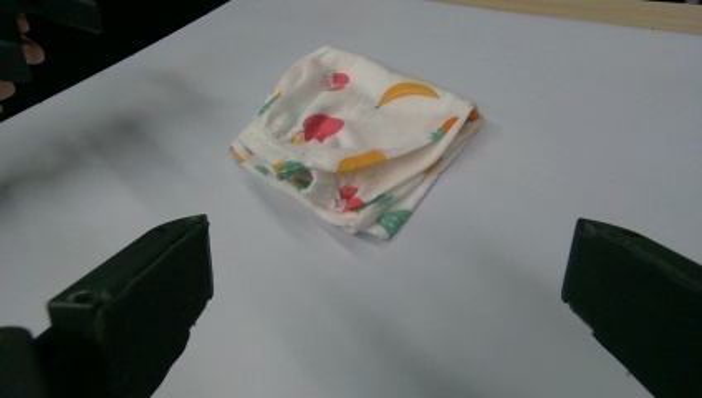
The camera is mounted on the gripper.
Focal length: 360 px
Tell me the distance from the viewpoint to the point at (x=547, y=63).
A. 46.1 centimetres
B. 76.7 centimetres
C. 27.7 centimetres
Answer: C
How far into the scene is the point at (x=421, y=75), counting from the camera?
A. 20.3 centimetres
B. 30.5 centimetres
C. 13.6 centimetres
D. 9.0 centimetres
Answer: B
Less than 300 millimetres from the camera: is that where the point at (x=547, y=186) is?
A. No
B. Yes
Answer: B
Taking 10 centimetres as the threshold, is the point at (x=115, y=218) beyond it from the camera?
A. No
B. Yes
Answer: B
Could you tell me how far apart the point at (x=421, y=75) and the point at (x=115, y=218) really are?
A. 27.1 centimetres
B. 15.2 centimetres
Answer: A
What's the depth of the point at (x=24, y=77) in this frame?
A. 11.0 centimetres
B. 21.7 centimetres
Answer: B
